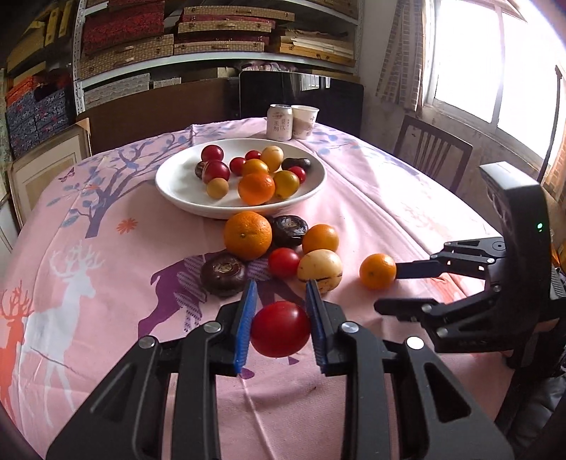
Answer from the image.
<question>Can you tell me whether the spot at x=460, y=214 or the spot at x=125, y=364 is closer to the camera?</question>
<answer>the spot at x=125, y=364</answer>
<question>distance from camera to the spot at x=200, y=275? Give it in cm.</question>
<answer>18.0 cm</answer>
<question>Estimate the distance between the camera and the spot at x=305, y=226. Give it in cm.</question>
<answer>23.5 cm</answer>
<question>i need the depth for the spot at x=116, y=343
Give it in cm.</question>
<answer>12.8 cm</answer>
